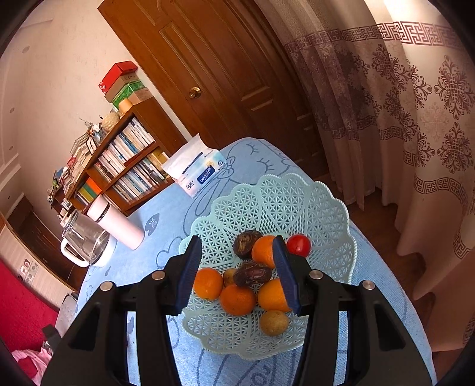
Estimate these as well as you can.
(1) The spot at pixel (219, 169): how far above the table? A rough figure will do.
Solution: 0.00 m
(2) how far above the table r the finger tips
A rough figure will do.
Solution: 0.10 m
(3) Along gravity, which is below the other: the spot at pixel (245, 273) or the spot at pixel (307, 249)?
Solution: the spot at pixel (307, 249)
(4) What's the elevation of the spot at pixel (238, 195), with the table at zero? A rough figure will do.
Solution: 0.05 m
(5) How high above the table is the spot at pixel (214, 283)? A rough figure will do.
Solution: 0.04 m
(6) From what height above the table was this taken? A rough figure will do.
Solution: 0.20 m
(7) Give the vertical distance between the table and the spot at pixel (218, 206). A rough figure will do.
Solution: 0.05 m
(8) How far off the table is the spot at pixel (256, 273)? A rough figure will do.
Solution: 0.05 m
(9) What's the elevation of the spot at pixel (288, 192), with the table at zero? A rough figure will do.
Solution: 0.04 m
